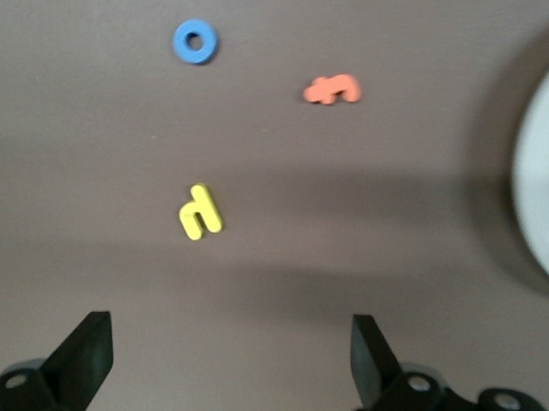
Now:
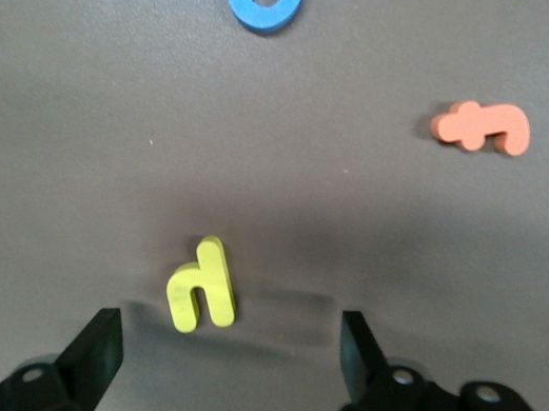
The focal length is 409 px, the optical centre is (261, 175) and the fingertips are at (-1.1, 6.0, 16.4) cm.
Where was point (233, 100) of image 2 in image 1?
[192, 104]
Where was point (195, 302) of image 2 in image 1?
[197, 221]
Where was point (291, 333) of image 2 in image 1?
[257, 229]
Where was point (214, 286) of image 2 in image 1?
[206, 210]
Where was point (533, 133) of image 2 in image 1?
[363, 86]
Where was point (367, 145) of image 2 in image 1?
[272, 113]
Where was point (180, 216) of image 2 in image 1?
[178, 176]
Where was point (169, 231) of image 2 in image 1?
[173, 185]
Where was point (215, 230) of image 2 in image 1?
[200, 179]
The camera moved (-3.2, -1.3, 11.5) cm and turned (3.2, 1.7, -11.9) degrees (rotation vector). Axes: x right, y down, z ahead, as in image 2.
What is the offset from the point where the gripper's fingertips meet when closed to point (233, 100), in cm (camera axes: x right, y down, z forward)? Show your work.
Same point in image 1: (192, 104)
Lens distortion: small
Without the rotation = (192, 104) rotated by (-3.2, -1.7, 11.9) degrees = (194, 113)
Parallax in x = 194 - 233 = -39 px
Pixels from centre = 194 - 261 = -67 px
Depth = (focal length * move right - pixels from centre * move ahead) / parallax = (409 * (-3.2) - (-67) * 11.5) / (-39) = (-1308.8 - (-770.5)) / (-39) = -538.3 / (-39) = 13.8 cm
Right of the camera = (x - centre x) * depth / focal length = (233 - 261) * 13.8 / 409 = -0.9 cm
Down from the camera = (y - centre y) * depth / focal length = (100 - 175) * 13.8 / 409 = -2.5 cm
Offset = (right, down, depth) - fingertips = (-0.9, -2.5, 13.8) - (-1.1, 6.0, 16.4) = (0.2, -8.5, -2.6) cm
Is that point where the fingertips would close? no
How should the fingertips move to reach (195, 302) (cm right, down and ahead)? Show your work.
Same point in image 1: (197, 221)
Lens distortion: small
Without the rotation = (197, 221) rotated by (-3.2, -1.7, 11.9) degrees = (173, 229)
Parallax in y = 229 - 302 = -73 px
Pixels from centre = 229 - 175 = 54 px
Depth = (focal length * move down - pixels from centre * move ahead) / parallax = (409 * (-1.3) - 54 * 11.5) / (-73) = (-531.7 - 621) / (-73) = -1152.7 / (-73) = 15.8 cm
Right of the camera = (x - centre x) * depth / focal length = (195 - 261) * 15.8 / 409 = -2.5 cm
Down from the camera = (y - centre y) * depth / focal length = (302 - 175) * 15.8 / 409 = 4.9 cm
Offset = (right, down, depth) - fingertips = (-2.5, 4.9, 15.8) - (-1.1, 6.0, 16.4) = (-1.4, -1.1, -0.6) cm
Is that point where the fingertips would close? maybe
